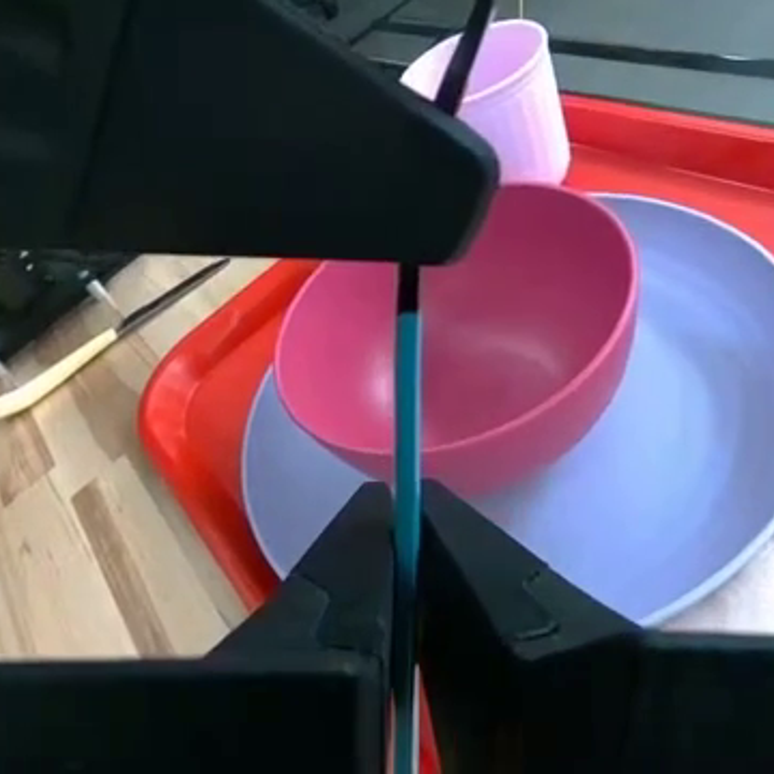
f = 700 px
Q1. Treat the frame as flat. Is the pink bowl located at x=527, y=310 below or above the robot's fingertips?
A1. above

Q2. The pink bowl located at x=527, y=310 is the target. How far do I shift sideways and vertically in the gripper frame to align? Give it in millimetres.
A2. 80 millimetres to the right, 22 millimetres down

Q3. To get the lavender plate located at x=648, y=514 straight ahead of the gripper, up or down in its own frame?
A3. down

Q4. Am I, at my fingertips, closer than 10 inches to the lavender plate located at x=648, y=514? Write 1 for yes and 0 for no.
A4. 1

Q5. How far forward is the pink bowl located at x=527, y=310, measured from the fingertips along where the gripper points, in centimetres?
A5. roughly 21.6 centimetres

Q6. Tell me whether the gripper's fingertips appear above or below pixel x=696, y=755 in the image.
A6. above

